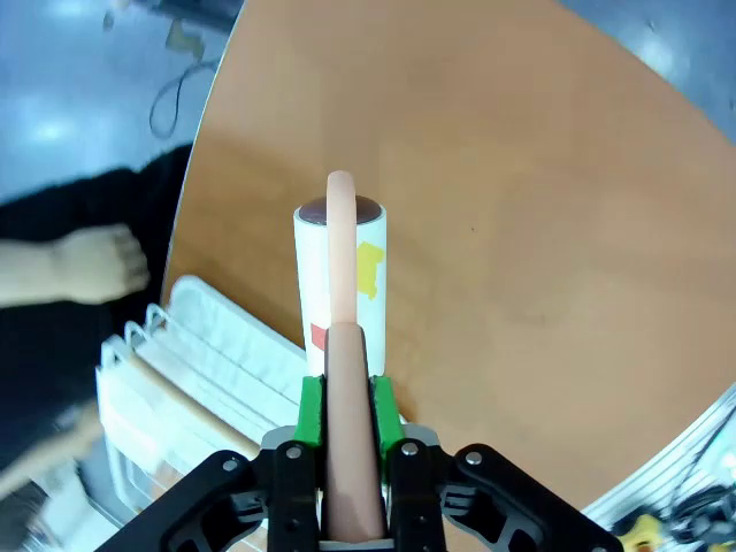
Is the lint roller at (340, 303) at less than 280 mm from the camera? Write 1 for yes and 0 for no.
1
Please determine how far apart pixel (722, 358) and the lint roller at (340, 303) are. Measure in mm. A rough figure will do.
That's roughly 385 mm.
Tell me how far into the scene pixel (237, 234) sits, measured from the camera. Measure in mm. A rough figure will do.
It's roughly 417 mm from the lens.
